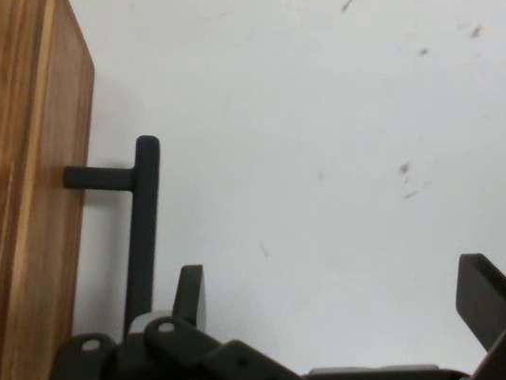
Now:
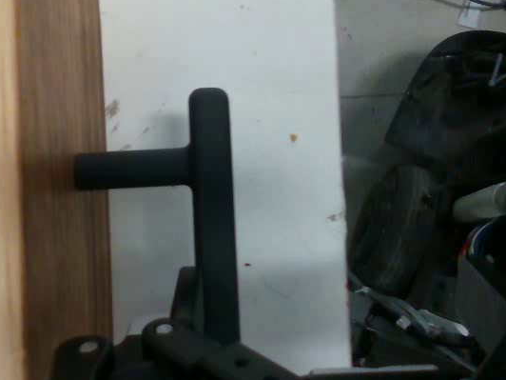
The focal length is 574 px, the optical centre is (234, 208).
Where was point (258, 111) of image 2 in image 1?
[498, 182]
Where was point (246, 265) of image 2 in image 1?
hidden
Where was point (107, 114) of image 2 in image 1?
[401, 175]
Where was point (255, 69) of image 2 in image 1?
[495, 156]
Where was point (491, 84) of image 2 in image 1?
out of view
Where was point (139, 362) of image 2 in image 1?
on the gripper
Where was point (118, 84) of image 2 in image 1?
[407, 157]
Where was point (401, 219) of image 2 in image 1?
hidden
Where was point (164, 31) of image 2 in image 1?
[436, 129]
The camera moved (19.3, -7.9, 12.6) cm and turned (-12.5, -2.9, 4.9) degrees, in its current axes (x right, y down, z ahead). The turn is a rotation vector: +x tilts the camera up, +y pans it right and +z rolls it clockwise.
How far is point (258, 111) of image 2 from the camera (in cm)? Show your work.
In image 1: (498, 182)
Lens distortion: small
With the camera's turn undone = (498, 182) rotated by (12.5, 2.9, -4.9) degrees = (537, 25)
Shift in x = 537 - 258 = 279 px
Pixels from centre = 537 - 234 = 303 px
Depth = (focal length * move right - pixels from centre * move ahead) / shift = (574 * 19.3 - 303 * 12.6) / 279 = (11078.2 - 3817.8) / 279 = 7260.4 / 279 = 26.0 cm
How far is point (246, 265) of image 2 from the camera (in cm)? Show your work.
In image 1: hidden, so can't triangulate
Depth ~ 26.2 cm
